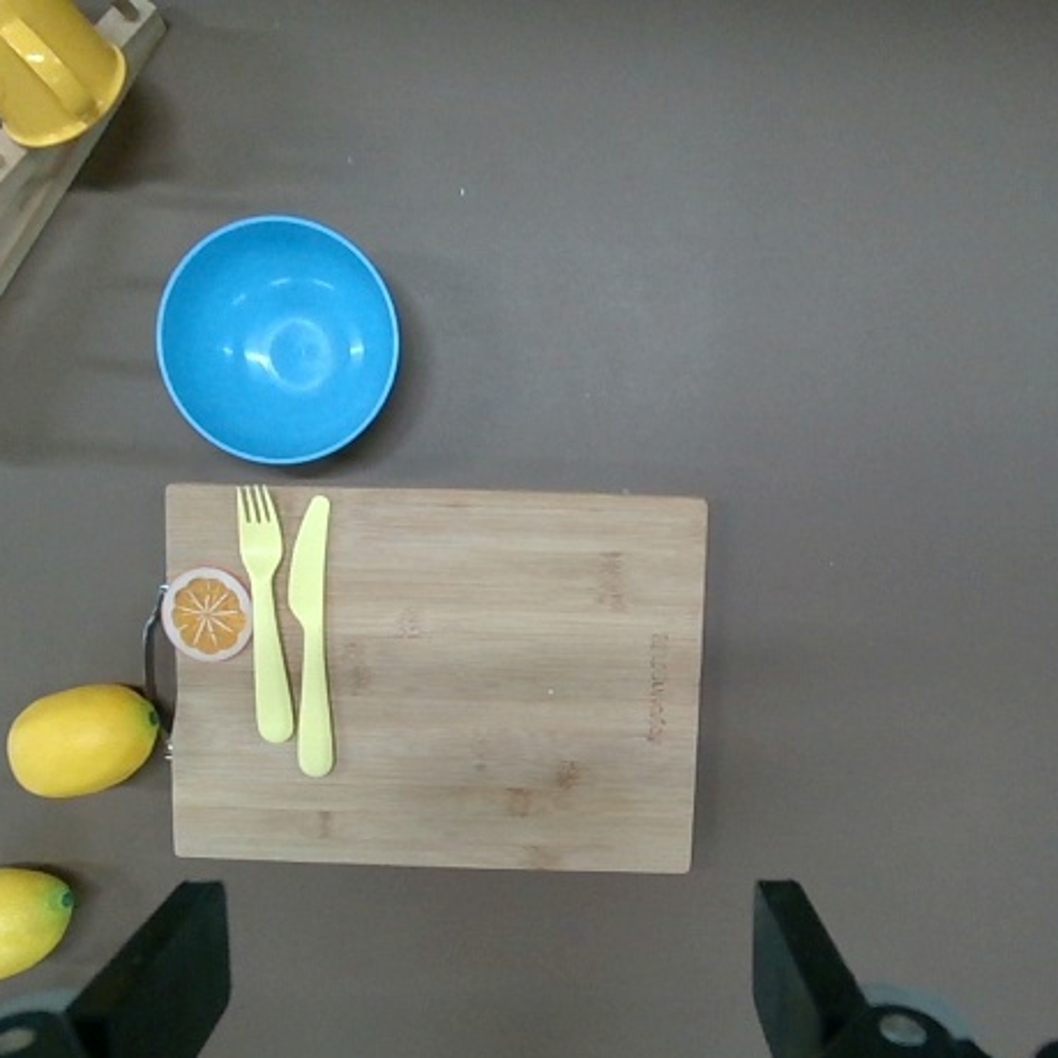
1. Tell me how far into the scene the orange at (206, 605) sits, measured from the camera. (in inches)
21.4 in
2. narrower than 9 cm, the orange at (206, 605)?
yes
